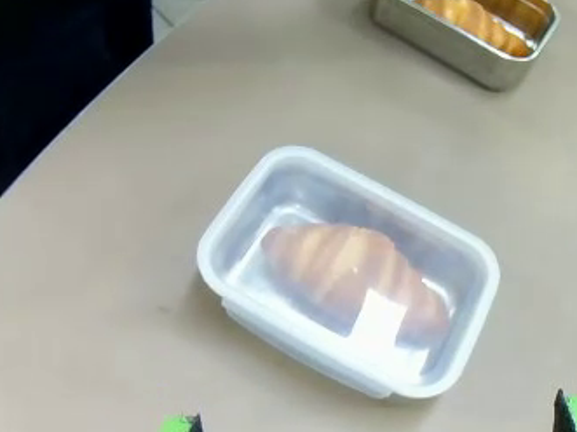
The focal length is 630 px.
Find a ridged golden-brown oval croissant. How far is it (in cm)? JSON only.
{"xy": [333, 262], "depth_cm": 44.2}
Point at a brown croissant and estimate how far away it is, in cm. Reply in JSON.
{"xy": [461, 13], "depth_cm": 61.4}
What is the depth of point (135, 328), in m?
0.429
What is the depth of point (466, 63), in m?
0.601
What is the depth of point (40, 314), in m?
0.416
